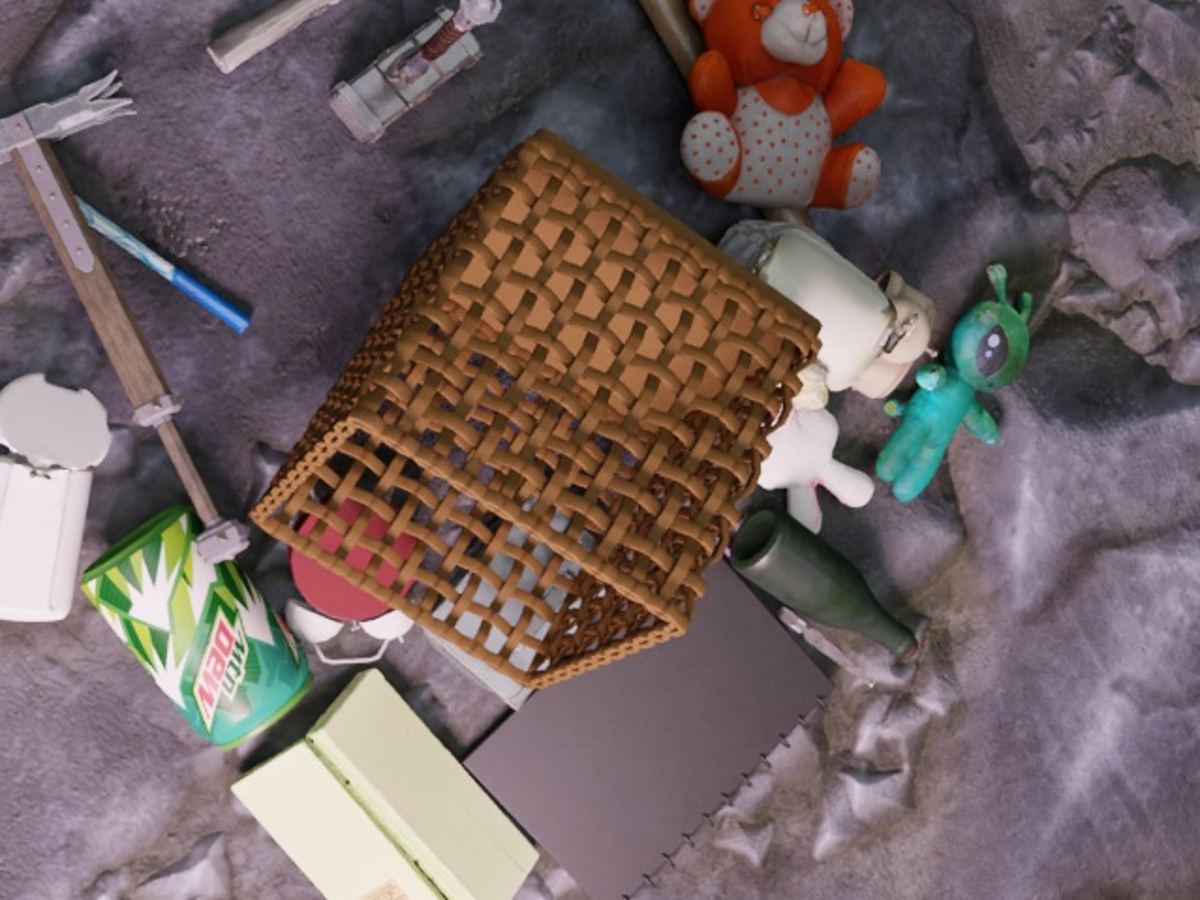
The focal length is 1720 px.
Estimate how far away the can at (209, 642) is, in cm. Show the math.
Opposite edges: (126, 535), (278, 721)
Actual size parallel to the image plane ≈ 15.4 cm
Apparent size = sqrt((278 - 126)^2 + (721 - 535)^2) = 240 px
Distance from the camera = focal length * actual size / apparent size = 1720 * 15.4 / 240 = 110.4 cm
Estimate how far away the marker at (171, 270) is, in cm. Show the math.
Opposite edges: (78, 205), (249, 328)
Actual size parallel to the image plane ≈ 13.8 cm
Apparent size = sqrt((249 - 78)^2 + (328 - 205)^2) = 211 px
Distance from the camera = focal length * actual size / apparent size = 1720 * 13.8 / 211 = 112.5 cm
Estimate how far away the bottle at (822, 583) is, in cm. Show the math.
Opposite edges: (738, 528), (915, 650)
Actual size parallel to the image plane ≈ 15.9 cm
Apparent size = sqrt((915 - 738)^2 + (650 - 528)^2) = 215 px
Distance from the camera = focal length * actual size / apparent size = 1720 * 15.9 / 215 = 127.2 cm
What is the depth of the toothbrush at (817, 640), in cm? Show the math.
Opposite edges: (778, 611), (866, 682)
Actual size parallel to the image plane ≈ 7.9 cm
Apparent size = sqrt((866 - 778)^2 + (682 - 611)^2) = 113 px
Distance from the camera = focal length * actual size / apparent size = 1720 * 7.9 / 113 = 120.2 cm
